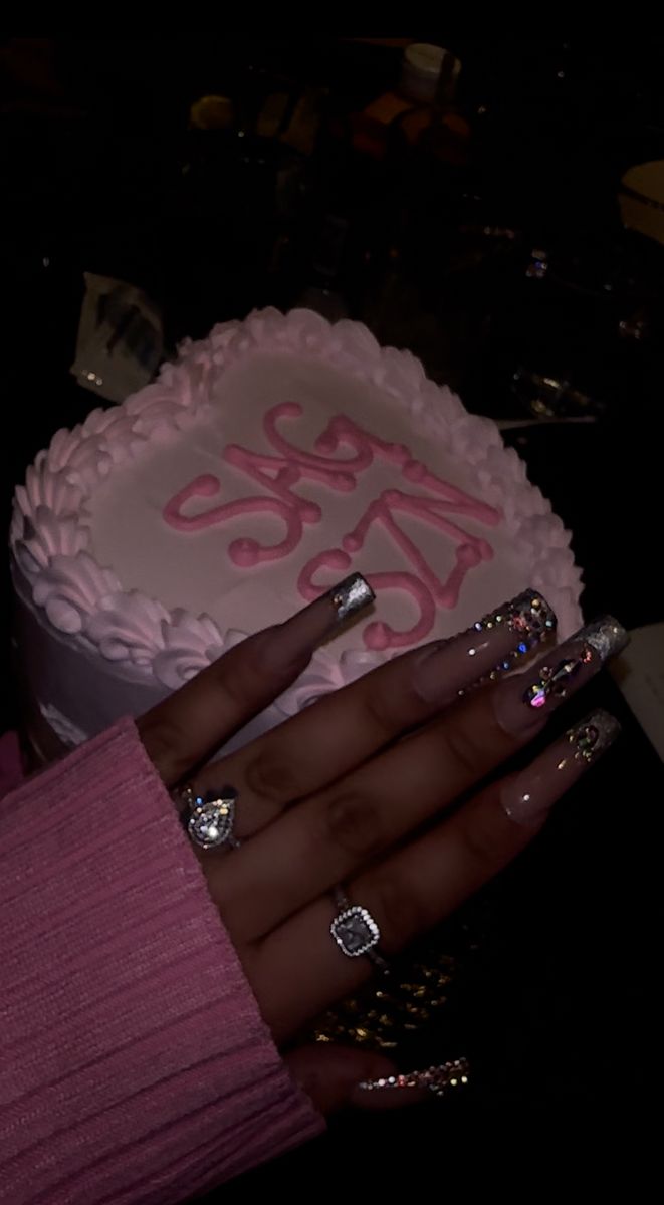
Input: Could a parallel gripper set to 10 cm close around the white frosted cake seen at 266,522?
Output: nope
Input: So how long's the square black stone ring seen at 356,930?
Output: 2.3 cm
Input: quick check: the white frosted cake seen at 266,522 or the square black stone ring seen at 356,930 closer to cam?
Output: the square black stone ring
